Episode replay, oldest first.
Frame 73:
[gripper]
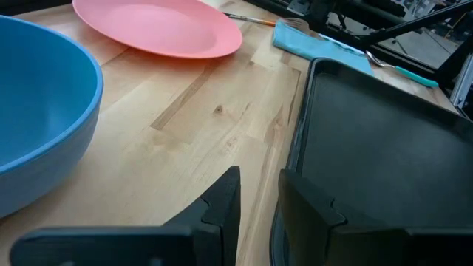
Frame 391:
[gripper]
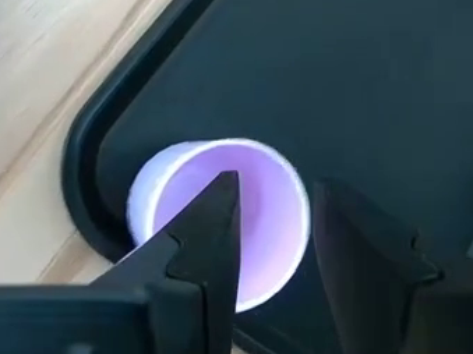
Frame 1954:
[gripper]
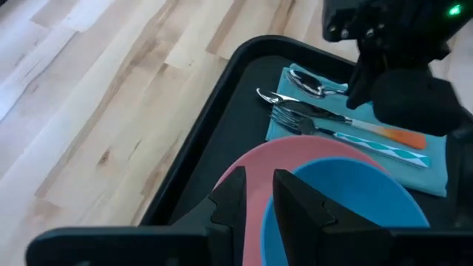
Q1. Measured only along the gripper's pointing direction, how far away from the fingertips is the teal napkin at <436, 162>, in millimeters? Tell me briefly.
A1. Estimated 180 mm.

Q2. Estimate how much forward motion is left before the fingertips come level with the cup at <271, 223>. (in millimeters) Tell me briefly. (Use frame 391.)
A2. 127 mm or so.

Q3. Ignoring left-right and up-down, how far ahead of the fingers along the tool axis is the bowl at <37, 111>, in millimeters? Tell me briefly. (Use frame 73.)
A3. Looks like 84 mm.

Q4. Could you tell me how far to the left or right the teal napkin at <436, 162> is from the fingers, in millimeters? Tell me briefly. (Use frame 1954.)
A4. About 245 mm to the right.

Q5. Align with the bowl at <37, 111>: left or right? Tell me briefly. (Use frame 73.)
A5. Left for the bowl at <37, 111>.

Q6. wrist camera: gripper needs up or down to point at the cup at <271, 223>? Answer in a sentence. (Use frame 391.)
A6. Go down.

